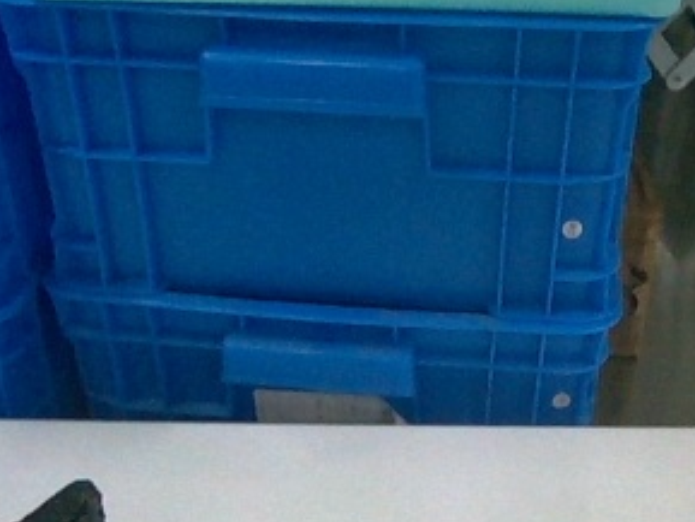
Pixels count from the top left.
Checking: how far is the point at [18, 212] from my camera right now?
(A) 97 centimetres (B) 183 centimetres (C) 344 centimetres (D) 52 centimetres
(D) 52 centimetres

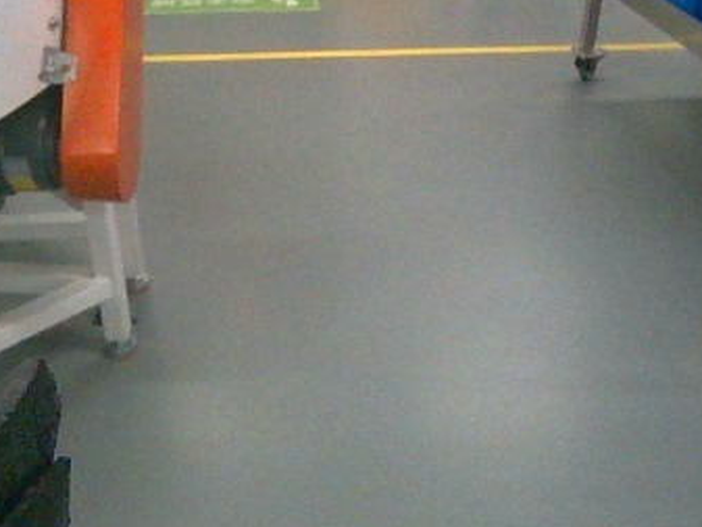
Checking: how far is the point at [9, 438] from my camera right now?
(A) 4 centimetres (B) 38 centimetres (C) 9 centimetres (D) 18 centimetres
(C) 9 centimetres

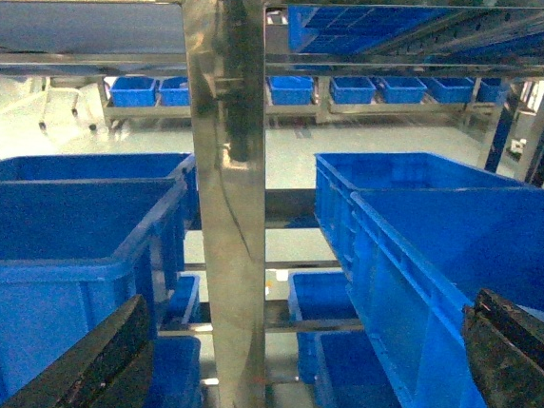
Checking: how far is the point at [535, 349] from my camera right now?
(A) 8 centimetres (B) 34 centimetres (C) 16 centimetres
(A) 8 centimetres

